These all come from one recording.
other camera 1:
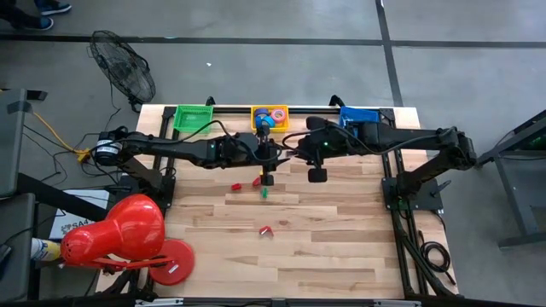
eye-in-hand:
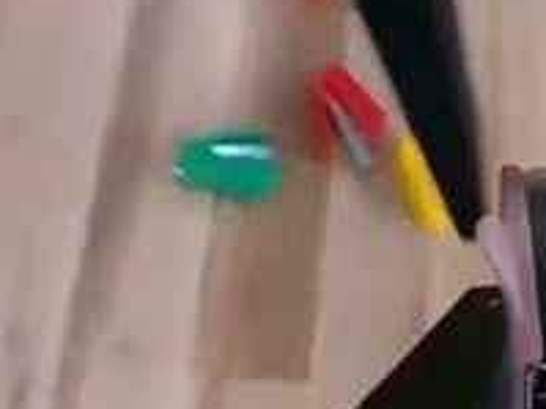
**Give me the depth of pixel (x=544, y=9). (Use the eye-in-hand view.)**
40.4 cm

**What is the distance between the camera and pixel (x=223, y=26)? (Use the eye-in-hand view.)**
39.2 cm

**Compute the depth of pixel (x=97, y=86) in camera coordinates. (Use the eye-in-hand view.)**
38.1 cm

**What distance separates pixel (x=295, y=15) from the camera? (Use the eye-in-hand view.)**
39.7 cm

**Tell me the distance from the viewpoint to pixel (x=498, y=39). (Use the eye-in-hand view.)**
39.8 cm

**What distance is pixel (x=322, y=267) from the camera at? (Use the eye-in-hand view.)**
36.2 cm

